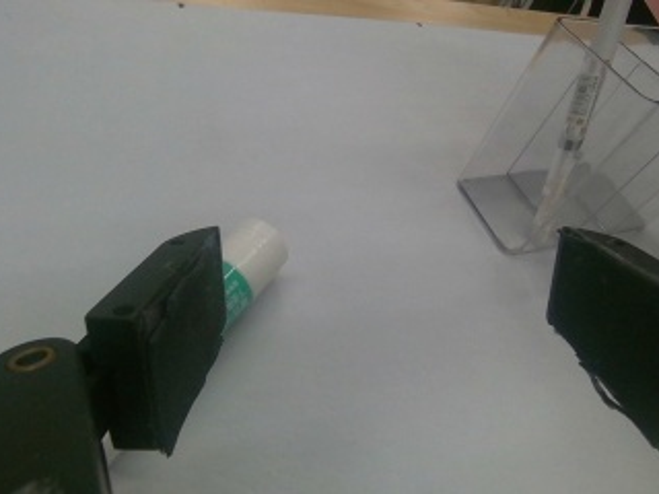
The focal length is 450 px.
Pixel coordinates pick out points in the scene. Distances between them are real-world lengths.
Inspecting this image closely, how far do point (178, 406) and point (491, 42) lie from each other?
437mm

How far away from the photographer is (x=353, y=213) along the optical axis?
0.234 metres

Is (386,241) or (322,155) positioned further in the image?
(322,155)

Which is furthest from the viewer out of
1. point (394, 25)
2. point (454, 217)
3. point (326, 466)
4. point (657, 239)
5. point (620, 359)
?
point (394, 25)

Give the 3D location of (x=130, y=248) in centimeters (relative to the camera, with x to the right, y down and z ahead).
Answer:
(-8.4, 0.0, 19.1)

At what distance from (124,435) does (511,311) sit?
0.193 metres

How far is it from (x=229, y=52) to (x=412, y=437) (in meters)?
0.259

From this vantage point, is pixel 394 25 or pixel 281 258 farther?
pixel 394 25

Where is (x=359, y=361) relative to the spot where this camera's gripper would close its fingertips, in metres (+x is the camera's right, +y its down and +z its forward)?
(-0.001, 0.045, 0.072)

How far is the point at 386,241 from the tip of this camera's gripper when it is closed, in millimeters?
117

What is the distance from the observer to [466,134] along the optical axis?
11.98 inches

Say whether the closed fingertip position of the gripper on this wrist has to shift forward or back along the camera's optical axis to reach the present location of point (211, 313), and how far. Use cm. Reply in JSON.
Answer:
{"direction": "back", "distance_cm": 2.5}

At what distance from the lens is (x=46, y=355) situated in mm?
63

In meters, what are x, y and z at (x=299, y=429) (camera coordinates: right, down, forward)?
(-0.011, 0.066, 0.161)

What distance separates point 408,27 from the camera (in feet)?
1.265

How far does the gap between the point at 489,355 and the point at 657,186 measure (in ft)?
0.437

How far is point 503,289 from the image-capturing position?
22.6 cm

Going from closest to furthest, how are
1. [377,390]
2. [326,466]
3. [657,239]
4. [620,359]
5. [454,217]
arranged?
[620,359] → [326,466] → [377,390] → [454,217] → [657,239]

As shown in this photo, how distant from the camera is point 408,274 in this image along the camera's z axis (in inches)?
8.55

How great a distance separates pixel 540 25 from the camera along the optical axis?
0.517 metres

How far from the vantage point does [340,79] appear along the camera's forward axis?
31.0 centimetres

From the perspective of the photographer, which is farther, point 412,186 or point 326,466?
point 412,186

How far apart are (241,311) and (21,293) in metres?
0.082

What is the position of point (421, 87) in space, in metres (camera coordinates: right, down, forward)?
(0.068, -0.118, 0.330)

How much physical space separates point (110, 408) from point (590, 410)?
0.201 metres

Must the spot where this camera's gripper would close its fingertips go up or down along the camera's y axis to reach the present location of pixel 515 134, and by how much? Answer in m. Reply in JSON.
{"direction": "up", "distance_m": 0.059}

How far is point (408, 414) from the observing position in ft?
0.570
